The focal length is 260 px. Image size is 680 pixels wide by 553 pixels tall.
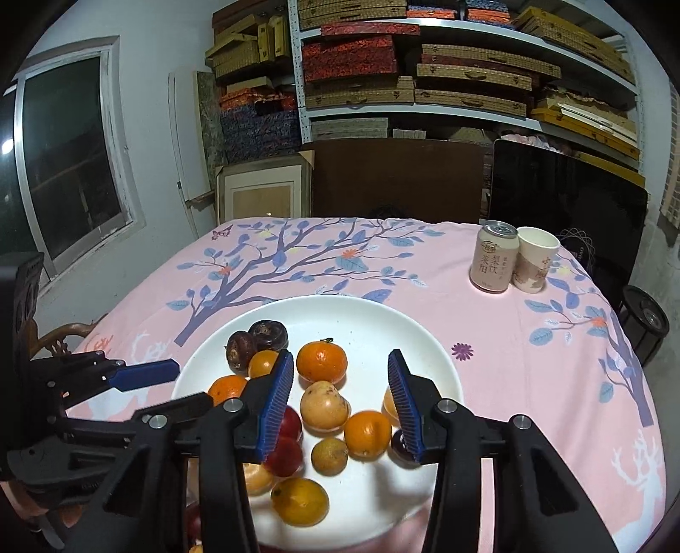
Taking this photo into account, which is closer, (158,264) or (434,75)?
(434,75)

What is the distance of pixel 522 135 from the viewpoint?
85.6 centimetres

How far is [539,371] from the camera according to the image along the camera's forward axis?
214 mm

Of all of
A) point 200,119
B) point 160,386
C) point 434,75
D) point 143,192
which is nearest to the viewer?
point 160,386

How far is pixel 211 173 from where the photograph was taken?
4.508 ft

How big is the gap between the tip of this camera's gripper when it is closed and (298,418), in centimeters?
8.4

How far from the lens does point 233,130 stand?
1.315m

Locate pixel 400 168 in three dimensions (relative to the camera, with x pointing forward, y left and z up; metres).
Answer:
(1.109, -0.273, 0.566)

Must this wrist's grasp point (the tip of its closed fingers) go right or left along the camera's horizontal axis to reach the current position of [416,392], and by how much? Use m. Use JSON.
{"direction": "right", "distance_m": 0.026}

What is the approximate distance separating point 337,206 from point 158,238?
998mm

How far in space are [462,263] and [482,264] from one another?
7.3 centimetres

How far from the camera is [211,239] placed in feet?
1.862

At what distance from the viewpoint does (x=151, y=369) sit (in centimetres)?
14.4

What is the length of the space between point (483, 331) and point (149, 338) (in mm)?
449

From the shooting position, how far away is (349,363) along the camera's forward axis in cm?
25.8

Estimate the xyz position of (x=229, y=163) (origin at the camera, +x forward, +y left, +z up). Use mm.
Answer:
(1445, 728, 823)

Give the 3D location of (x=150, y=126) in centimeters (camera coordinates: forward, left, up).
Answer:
(88.8, 100.7, 86.1)

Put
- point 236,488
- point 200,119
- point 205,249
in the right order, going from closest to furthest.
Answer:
point 236,488
point 205,249
point 200,119

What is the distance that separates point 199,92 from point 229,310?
156.7 centimetres

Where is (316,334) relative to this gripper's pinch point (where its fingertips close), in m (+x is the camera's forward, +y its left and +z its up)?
(0.159, 0.030, -0.012)

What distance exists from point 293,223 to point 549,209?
3.582 ft

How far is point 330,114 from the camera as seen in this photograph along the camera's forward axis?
42.41 inches

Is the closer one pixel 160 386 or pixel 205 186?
pixel 160 386

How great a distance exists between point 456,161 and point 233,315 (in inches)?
44.31

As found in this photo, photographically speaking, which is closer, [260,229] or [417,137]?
[260,229]

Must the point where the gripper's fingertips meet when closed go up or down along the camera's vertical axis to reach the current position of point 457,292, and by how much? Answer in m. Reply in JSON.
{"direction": "up", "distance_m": 0.033}

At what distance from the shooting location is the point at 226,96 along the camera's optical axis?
3.912 feet
